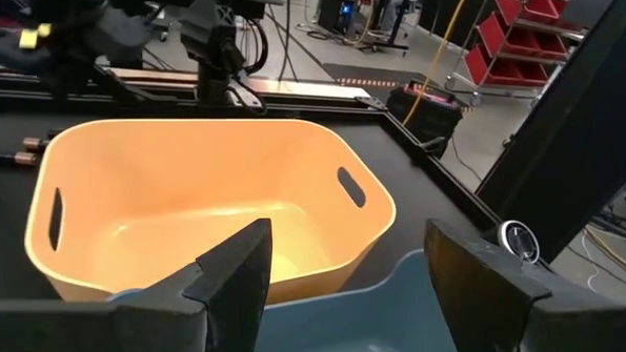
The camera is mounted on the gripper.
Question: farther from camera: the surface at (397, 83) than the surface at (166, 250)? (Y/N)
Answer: Y.

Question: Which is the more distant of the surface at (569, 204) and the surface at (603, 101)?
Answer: surface at (569, 204)

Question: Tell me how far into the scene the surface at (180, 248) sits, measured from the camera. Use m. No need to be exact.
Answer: 0.4

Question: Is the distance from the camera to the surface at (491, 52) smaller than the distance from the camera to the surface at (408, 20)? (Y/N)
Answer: Y.

